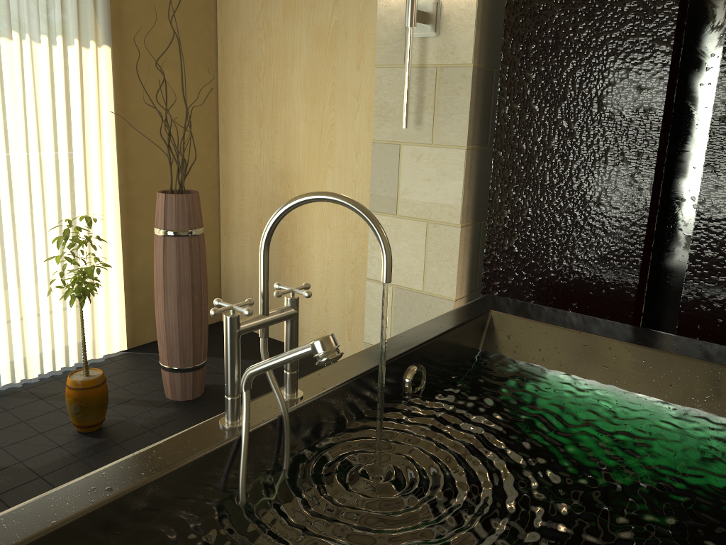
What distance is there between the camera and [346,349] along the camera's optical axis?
3454mm

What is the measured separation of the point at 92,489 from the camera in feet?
3.32

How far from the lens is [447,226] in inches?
101

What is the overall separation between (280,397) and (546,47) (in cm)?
162

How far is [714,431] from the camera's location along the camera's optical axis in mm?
1520

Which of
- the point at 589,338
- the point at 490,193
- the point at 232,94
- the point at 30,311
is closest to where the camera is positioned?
the point at 589,338

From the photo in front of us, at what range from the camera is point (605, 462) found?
4.50ft

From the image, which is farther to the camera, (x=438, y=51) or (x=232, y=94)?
(x=232, y=94)

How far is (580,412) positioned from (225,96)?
9.37 feet

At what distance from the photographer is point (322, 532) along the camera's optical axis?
111cm

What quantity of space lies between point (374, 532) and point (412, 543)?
0.07 m

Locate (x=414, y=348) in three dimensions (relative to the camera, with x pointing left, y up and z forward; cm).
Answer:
(-14, -23, 167)

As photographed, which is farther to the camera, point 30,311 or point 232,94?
point 232,94

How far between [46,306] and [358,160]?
1709 mm

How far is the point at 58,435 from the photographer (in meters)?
2.61

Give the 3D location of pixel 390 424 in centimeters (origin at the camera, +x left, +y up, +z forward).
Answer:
(-6, -38, 150)

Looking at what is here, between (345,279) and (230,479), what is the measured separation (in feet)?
7.24

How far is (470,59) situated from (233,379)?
168 cm

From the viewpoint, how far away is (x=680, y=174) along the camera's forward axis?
229 centimetres

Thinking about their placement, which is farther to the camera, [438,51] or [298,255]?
[298,255]

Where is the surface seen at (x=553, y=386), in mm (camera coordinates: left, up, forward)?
(-527, -342, 1741)

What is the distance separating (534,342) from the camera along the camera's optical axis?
1.91 metres

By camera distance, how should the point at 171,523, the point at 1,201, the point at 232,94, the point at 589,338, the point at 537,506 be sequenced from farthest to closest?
the point at 232,94
the point at 1,201
the point at 589,338
the point at 537,506
the point at 171,523
